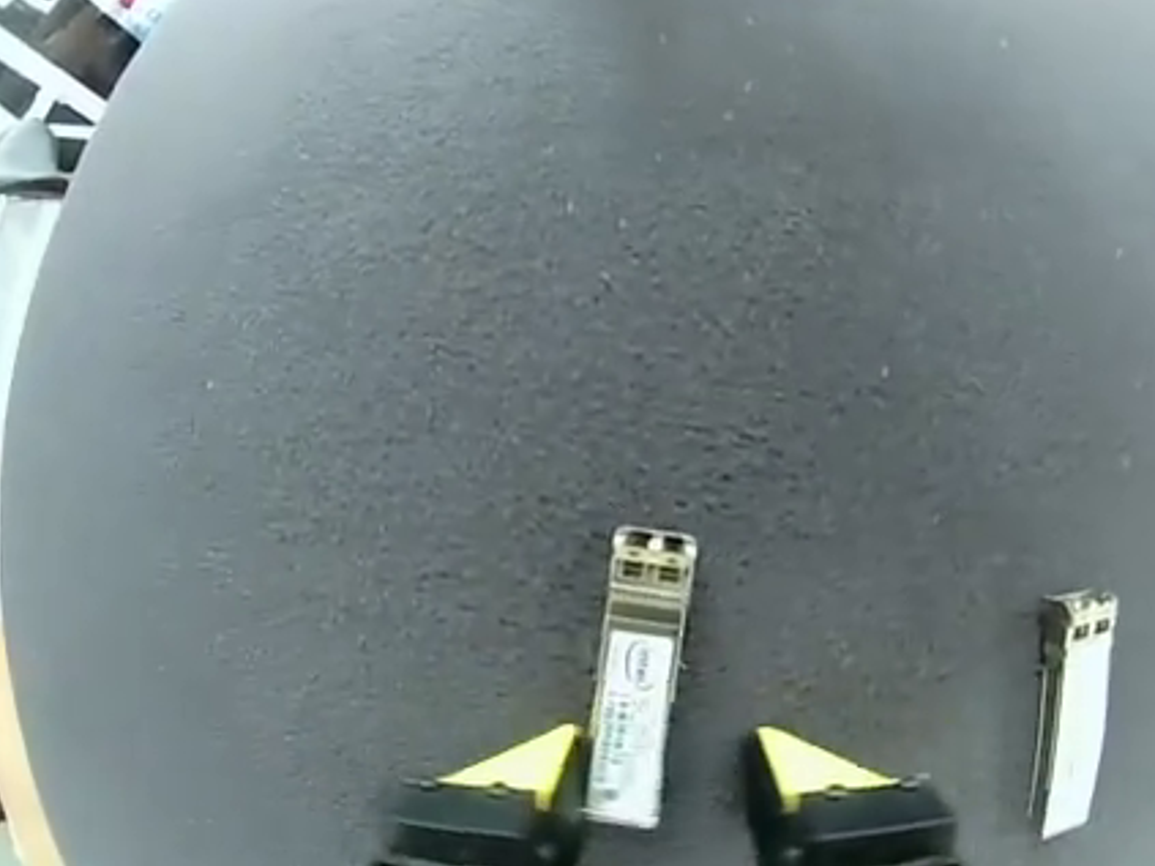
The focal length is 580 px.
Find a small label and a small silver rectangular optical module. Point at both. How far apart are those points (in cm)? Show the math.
Small label: pixel (629, 725), depth ≈ 9.6 cm
Small silver rectangular optical module: pixel (648, 558), depth ≈ 9.7 cm
Difference across the image ≈ 3.0 cm
Depth difference = 9.7 - 9.6 = 0.1 cm
Total distance = sqrt(difference across the image^2 + depth difference^2) = sqrt(3.0^2 + 0.1^2) = 3.0 cm
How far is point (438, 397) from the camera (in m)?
0.105
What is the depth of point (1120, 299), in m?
0.100
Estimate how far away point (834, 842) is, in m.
0.066
